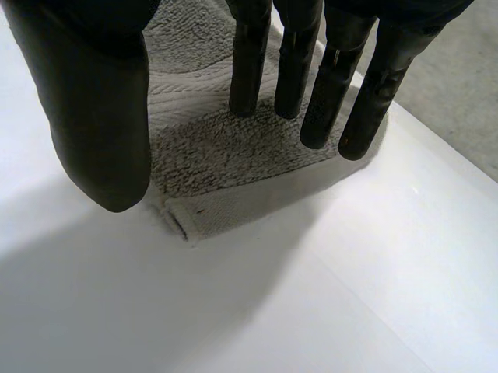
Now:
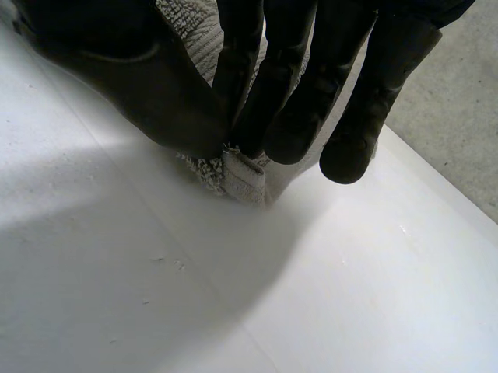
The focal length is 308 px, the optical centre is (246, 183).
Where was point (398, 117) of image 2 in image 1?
[405, 92]
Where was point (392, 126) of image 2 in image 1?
[399, 101]
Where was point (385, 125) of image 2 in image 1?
[392, 100]
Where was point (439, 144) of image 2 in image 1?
[443, 114]
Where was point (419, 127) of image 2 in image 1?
[424, 99]
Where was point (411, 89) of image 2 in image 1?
[415, 64]
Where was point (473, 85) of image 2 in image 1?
[474, 56]
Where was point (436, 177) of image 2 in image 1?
[442, 145]
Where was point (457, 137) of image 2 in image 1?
[460, 107]
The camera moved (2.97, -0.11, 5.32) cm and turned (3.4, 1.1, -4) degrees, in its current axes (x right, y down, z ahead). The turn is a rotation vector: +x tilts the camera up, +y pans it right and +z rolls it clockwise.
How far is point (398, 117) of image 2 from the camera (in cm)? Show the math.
Same point in image 1: (405, 92)
Lens distortion: small
Corrected for the turn = (405, 92) rotated by (-3.4, -1.1, 4) degrees = (401, 123)
Parallax in y = 123 - 117 = 6 px, too small to triangulate
Estimated depth ≈ 54.8 cm
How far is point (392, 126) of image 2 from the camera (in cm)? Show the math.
Same point in image 1: (399, 101)
Lens distortion: small
Corrected for the turn = (399, 101) rotated by (-3.4, -1.1, 4) degrees = (394, 131)
Parallax in y = 131 - 126 = 5 px, too small to triangulate
Estimated depth ≈ 55.7 cm
